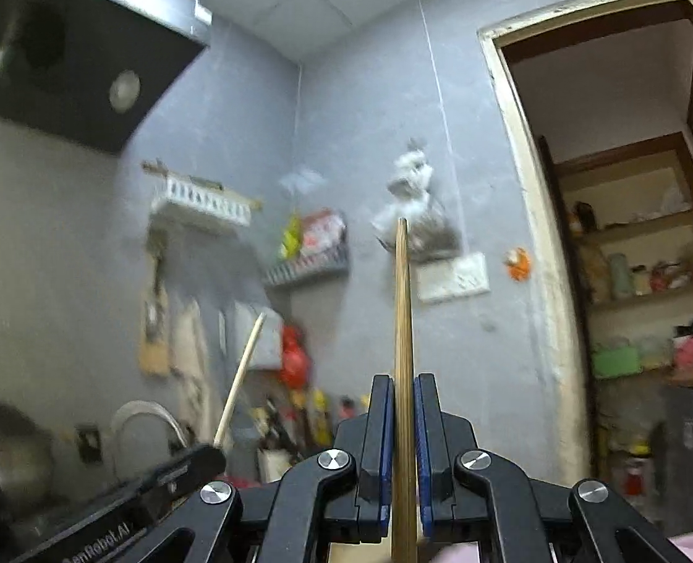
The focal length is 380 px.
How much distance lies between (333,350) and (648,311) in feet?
5.428

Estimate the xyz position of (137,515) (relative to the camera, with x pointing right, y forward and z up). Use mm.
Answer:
(-82, 107, -86)

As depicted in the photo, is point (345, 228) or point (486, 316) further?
point (345, 228)

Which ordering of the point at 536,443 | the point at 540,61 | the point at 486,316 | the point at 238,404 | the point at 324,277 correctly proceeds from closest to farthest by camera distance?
the point at 536,443 < the point at 486,316 < the point at 238,404 < the point at 324,277 < the point at 540,61

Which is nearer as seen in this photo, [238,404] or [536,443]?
[536,443]

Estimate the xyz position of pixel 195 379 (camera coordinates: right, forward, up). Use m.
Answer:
(-0.364, 0.835, -0.229)

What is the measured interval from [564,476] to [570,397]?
0.173m

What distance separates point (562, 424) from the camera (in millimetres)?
649

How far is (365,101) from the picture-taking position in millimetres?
1161

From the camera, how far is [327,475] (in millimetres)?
74

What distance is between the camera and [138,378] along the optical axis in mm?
767

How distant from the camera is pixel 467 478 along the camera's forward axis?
7.3cm

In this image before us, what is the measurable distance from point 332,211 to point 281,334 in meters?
0.395

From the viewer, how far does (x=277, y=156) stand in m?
1.283

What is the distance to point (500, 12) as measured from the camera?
0.885 meters

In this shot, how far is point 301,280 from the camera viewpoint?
1.120 m

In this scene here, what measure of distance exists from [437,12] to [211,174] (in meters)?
0.924

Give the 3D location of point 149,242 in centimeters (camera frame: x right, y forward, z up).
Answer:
(-50.0, 86.4, 9.7)

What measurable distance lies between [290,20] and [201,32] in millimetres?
897

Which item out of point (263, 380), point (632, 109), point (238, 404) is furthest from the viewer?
point (632, 109)

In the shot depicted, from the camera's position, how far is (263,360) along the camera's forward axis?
3.239ft

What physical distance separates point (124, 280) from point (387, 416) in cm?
88.4

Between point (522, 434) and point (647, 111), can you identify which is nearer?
point (522, 434)
